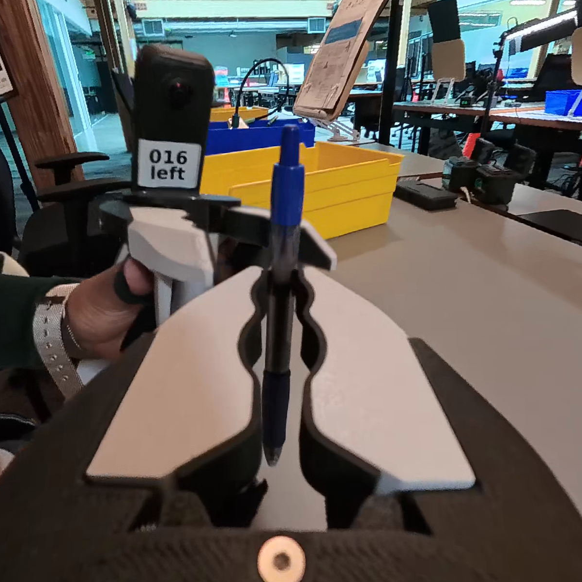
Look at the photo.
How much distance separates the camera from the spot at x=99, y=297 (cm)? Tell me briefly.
Its depth is about 25.3 cm.
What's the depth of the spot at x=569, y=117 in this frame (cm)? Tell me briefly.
181.3 cm.
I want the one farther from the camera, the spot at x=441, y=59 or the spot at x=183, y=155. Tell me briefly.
The spot at x=441, y=59 is the more distant one.
